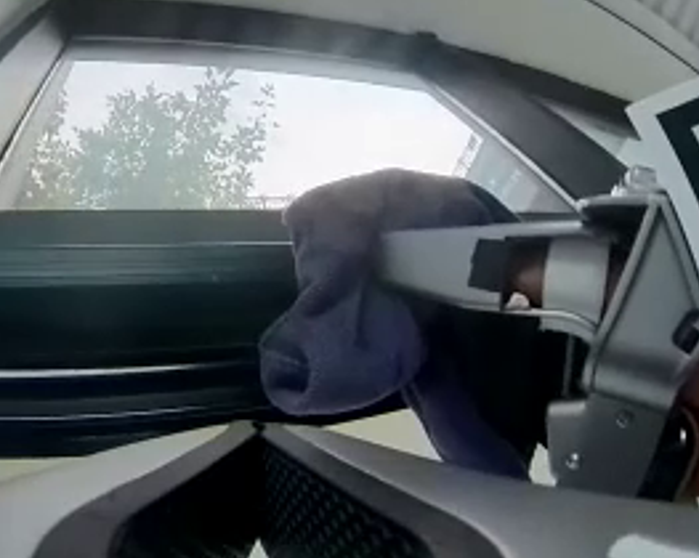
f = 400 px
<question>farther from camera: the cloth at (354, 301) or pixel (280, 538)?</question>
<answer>Looks like the cloth at (354, 301).</answer>
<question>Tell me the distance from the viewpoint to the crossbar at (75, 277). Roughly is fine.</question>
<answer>The crossbar at (75, 277) sits about 158 millimetres away.</answer>
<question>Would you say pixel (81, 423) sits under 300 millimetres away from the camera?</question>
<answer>yes</answer>
